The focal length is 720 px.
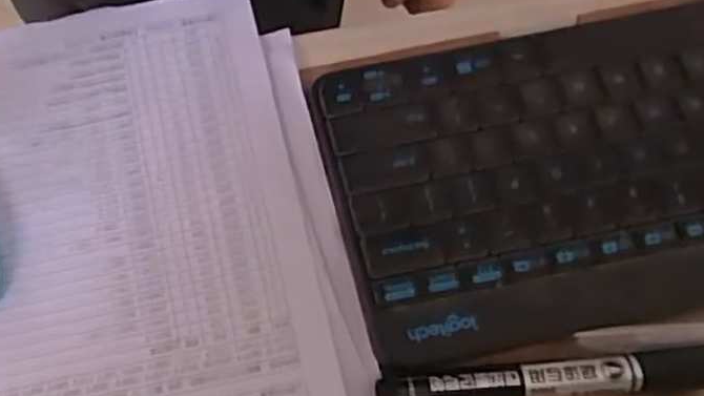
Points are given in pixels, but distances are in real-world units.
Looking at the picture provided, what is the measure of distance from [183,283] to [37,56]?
0.137 metres

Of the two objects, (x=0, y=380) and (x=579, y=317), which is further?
(x=579, y=317)

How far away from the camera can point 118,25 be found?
0.340 meters

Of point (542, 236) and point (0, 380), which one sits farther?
point (542, 236)

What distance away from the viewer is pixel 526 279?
316mm

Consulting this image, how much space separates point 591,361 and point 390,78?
0.149 meters

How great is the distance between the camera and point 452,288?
306 mm

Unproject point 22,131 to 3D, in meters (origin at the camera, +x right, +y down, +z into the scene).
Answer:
(-0.153, -0.031, 0.317)

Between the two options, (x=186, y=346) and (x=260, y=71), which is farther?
(x=260, y=71)

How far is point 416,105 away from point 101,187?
14.7 centimetres

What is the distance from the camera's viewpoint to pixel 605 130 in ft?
1.137

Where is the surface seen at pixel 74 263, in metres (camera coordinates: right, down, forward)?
(-0.122, 0.028, 0.299)

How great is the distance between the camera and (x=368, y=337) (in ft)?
1.014

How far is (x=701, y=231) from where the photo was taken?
0.334 metres

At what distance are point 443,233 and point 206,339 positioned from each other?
0.111 meters

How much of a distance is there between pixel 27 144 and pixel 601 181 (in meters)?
0.257

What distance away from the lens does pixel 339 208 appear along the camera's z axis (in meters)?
0.319

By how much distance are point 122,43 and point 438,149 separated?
0.510 feet

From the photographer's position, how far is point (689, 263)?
0.328 metres

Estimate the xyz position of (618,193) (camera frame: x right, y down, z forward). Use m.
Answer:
(0.113, -0.001, 0.335)

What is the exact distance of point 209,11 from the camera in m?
0.350
